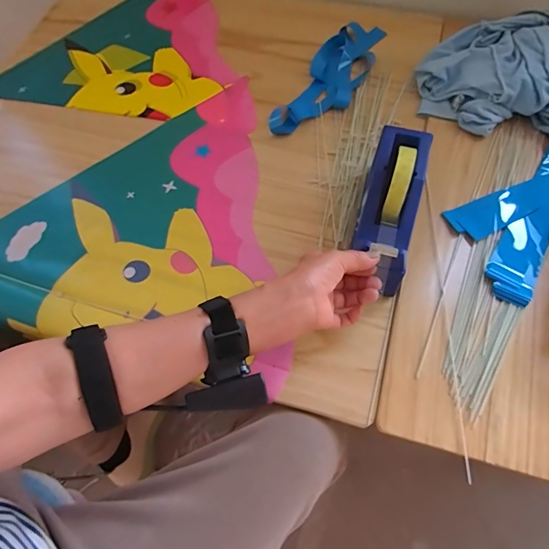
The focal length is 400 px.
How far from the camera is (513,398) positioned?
449mm

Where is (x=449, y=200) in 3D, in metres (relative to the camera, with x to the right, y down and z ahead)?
(0.251, -0.105, 0.566)

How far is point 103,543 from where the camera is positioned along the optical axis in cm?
38.7

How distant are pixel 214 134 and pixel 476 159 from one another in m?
0.411

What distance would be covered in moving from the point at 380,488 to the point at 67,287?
2.420 ft

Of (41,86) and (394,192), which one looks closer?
(394,192)

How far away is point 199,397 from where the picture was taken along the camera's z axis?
344mm

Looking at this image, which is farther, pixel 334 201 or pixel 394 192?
pixel 334 201

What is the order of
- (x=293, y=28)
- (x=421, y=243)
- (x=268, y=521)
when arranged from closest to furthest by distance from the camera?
1. (x=268, y=521)
2. (x=421, y=243)
3. (x=293, y=28)

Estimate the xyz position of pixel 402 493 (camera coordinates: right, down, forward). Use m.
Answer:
(0.272, 0.465, 0.840)

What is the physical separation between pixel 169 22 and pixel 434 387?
0.805 metres

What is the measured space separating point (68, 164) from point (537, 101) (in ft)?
2.369

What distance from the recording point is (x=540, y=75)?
58.8 centimetres

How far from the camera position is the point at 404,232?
0.464m

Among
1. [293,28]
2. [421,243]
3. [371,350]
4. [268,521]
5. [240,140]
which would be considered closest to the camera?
[268,521]

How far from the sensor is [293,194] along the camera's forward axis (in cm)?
59.1

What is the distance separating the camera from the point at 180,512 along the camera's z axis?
1.345 feet

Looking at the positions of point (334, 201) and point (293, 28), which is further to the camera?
point (293, 28)

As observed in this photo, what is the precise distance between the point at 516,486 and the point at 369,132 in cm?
78.3

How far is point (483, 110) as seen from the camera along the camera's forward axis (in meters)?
0.606

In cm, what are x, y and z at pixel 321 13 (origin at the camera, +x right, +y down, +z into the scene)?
(8.7, -49.1, 74.3)

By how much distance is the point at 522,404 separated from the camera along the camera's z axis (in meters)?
0.447

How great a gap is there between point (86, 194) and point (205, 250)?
215 mm
